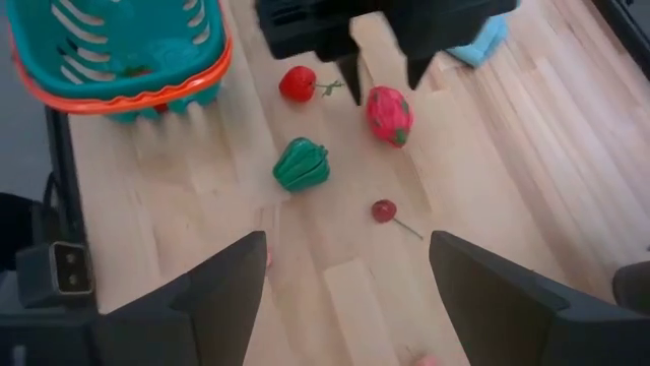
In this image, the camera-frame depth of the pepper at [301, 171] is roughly 0.316m.
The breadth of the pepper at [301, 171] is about 0.048m.
